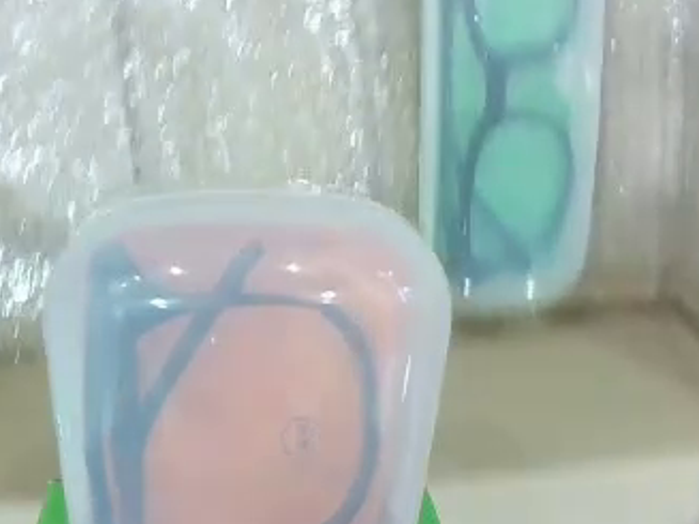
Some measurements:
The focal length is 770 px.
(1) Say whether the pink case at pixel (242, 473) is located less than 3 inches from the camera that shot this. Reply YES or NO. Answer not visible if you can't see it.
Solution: NO.
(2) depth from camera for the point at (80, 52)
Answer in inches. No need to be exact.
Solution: 10 inches.
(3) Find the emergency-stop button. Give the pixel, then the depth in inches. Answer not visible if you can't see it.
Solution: not visible
